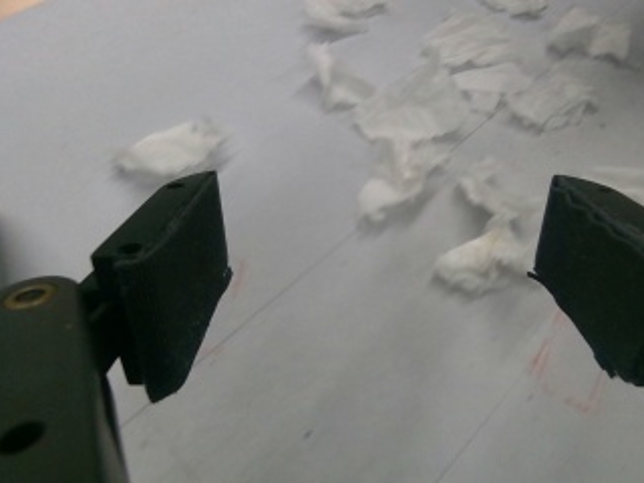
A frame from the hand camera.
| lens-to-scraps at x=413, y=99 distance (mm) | 232 |
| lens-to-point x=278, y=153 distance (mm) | 232 |
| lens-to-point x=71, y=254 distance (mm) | 209 |
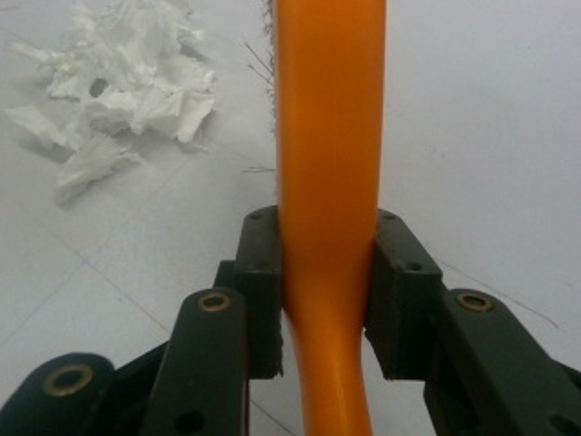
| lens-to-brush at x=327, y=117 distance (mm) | 81 |
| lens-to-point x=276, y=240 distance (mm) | 90 |
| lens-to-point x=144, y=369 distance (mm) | 66 |
